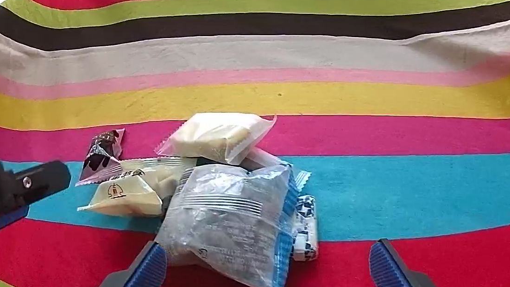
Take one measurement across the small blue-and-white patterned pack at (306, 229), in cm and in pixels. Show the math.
True span ~ 3.8 cm
Edges: (305, 261), (308, 195)
Span in pixels = sqrt((308 - 305)**2 + (261 - 195)**2) = 66 px
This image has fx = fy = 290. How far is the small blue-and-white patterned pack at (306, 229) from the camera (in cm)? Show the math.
Distance = focal length * true span / span in pixels = 290 * 3.8 / 66 = 16.7 cm
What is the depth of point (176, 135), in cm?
20.5
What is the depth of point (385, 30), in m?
0.297
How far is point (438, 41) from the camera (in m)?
0.261
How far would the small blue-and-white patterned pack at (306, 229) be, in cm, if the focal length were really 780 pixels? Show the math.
Distance = focal length * true span / span in pixels = 780 * 3.8 / 66 = 44.9 cm
